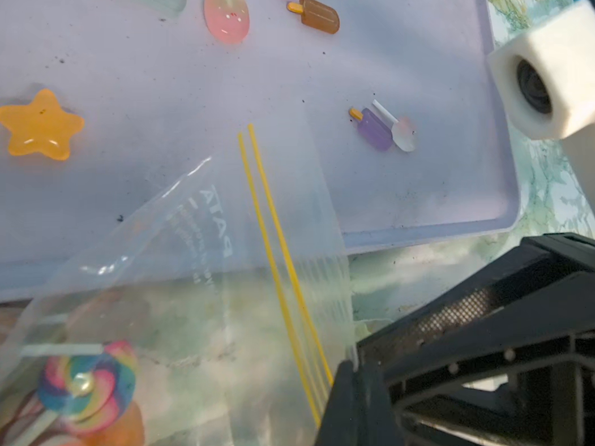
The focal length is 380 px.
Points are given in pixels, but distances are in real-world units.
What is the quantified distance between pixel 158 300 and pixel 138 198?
3.8cm

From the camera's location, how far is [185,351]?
0.168 meters

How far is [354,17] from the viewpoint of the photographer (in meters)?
0.231

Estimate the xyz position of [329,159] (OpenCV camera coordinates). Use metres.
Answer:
(0.019, -0.034, 0.210)

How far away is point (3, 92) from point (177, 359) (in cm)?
10.8

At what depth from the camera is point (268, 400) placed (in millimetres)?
185

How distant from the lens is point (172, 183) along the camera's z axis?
0.163m

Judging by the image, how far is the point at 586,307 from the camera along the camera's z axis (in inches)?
3.67

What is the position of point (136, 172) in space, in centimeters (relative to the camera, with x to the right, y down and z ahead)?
(-6.1, -1.9, 15.6)

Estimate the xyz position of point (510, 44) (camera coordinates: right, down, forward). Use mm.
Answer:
(62, -49, 98)

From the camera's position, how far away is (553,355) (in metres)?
0.093

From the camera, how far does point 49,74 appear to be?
142 mm

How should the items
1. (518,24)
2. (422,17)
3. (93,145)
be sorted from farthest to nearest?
(518,24) → (422,17) → (93,145)

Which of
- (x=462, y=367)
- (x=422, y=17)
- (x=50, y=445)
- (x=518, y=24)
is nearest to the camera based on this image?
(x=462, y=367)

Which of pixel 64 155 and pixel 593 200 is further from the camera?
pixel 64 155

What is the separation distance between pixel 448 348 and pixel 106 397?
10.6cm

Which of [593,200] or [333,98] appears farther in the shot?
[333,98]

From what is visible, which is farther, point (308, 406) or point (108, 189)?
point (108, 189)

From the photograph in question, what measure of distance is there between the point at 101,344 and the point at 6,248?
40mm

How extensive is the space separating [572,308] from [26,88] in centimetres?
18.2

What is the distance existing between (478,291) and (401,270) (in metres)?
0.107

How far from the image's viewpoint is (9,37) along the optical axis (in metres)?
0.137

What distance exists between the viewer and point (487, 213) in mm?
295
